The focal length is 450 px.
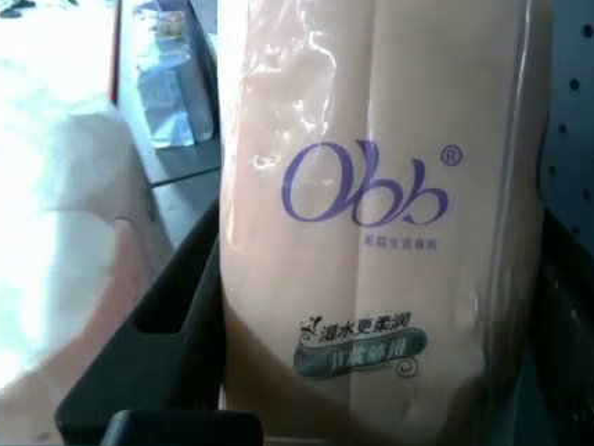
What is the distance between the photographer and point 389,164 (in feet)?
0.254

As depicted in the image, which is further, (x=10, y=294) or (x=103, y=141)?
(x=103, y=141)

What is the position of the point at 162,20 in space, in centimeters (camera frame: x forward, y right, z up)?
(59.5, -17.2, 26.2)

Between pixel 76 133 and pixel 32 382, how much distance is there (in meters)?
0.118

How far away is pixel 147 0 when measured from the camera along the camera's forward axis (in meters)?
0.720

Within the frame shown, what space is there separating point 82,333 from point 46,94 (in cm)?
13.4

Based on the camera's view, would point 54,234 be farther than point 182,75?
No

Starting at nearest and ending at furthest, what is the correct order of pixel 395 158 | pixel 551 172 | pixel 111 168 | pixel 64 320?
pixel 395 158
pixel 64 320
pixel 111 168
pixel 551 172

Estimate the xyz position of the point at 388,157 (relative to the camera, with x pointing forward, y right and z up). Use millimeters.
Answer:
(77, 16, 11)

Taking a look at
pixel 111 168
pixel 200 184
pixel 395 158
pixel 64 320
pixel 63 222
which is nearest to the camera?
pixel 395 158

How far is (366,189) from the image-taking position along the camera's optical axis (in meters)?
0.079

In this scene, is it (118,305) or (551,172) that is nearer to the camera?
(118,305)

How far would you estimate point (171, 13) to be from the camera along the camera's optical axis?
596 mm

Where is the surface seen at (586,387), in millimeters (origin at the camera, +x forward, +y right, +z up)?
(78, 53, -30)

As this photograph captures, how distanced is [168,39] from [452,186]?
545mm

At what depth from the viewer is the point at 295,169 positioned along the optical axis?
8.1 centimetres

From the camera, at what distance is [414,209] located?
0.255ft

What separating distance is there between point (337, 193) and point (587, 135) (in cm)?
19.2

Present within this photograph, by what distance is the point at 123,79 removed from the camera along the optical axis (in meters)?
0.699

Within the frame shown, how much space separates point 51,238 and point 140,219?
0.049m

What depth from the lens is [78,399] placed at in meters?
0.073

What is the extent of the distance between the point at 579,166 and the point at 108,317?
22.5 centimetres

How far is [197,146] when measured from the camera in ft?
1.786
